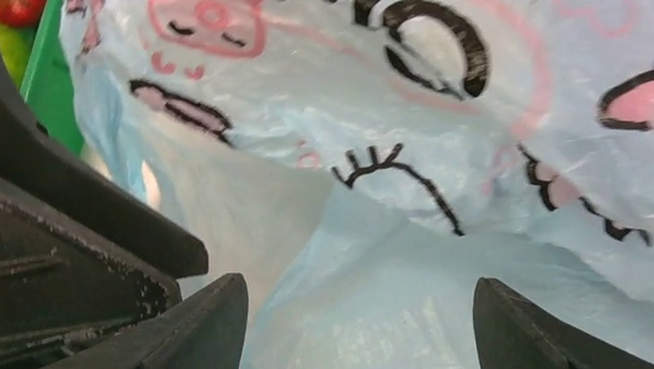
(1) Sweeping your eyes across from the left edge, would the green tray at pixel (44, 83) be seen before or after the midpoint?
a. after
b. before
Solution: b. before
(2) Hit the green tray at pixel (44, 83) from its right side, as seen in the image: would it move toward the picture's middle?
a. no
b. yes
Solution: a. no
